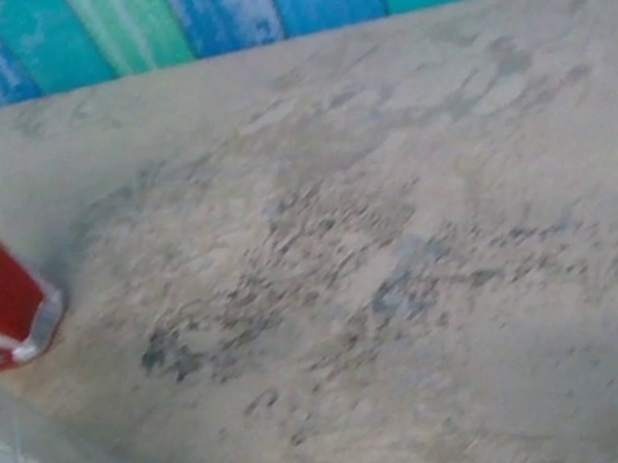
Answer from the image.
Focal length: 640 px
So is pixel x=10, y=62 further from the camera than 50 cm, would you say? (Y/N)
Y
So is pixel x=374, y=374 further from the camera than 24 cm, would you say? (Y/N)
Y
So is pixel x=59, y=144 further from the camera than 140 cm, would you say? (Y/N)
N
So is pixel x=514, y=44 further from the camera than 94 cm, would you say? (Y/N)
N
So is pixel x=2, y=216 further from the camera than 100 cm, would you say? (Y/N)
N
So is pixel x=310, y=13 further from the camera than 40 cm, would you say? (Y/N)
Y
